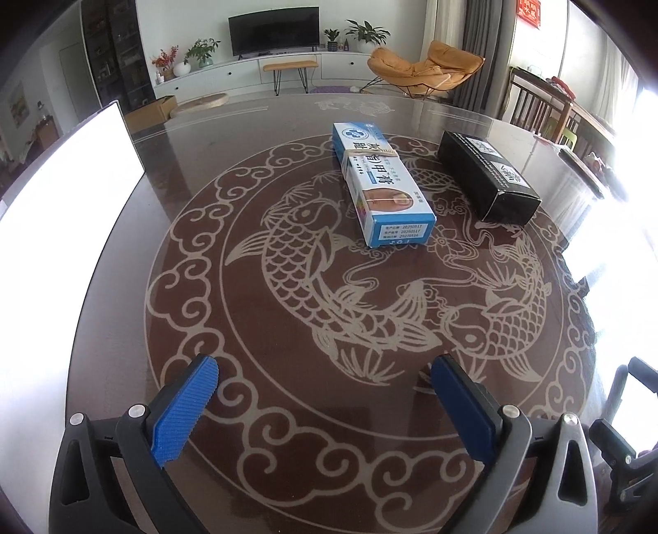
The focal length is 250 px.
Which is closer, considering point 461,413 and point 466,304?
point 461,413

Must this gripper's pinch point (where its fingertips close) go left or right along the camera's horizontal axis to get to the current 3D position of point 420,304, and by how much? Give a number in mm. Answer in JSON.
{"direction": "right", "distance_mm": 54}

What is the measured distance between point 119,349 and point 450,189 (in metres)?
0.28

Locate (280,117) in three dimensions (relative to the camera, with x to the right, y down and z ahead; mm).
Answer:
(-56, -223, 279)

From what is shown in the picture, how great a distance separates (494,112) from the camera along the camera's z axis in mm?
1491

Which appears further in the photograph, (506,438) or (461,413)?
(461,413)

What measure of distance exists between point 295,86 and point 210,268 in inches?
104.57

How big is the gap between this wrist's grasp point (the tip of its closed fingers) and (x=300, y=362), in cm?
1.8

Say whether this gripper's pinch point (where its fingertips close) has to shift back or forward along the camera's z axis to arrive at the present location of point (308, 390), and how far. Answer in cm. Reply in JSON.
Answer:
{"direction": "back", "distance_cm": 2.2}

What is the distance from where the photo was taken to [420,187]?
189 mm

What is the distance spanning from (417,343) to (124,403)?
0.17m

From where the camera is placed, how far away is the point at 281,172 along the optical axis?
0.655 ft

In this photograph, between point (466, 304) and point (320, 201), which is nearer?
point (466, 304)

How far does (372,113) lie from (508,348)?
327mm

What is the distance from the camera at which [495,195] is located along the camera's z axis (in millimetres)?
146

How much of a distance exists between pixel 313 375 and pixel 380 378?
0.102 feet

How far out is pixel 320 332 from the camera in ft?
0.41

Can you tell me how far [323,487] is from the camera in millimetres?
84

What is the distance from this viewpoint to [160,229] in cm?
16.8

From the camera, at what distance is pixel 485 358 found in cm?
11.3

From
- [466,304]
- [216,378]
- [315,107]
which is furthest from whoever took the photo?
[315,107]

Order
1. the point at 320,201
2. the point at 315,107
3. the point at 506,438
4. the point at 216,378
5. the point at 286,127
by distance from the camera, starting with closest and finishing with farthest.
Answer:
the point at 506,438 < the point at 216,378 < the point at 320,201 < the point at 286,127 < the point at 315,107

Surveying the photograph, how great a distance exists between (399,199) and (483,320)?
8.8 centimetres

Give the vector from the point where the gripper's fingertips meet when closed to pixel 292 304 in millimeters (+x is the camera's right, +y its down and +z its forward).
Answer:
(-16, -25, 2)

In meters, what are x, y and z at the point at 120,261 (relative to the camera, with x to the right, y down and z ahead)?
(-0.159, -0.018, 0.152)

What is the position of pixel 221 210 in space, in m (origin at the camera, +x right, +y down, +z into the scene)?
(-0.076, -0.056, 0.175)

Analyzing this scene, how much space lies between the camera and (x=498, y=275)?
142 millimetres
